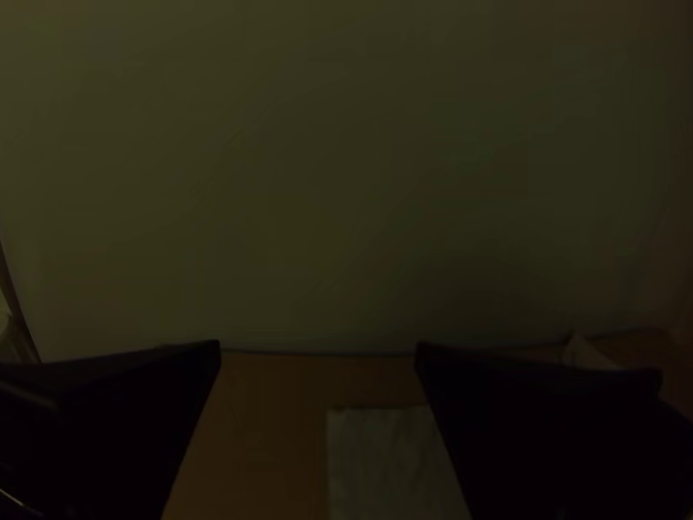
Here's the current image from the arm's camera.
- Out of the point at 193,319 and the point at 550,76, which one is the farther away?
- The point at 193,319
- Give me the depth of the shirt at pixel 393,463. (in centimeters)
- 34.5 cm
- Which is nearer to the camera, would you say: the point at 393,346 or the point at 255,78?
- The point at 255,78
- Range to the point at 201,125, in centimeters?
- 33.5 cm
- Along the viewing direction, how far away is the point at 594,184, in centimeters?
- 43.0 cm
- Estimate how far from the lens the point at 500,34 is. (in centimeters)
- 31.4 cm
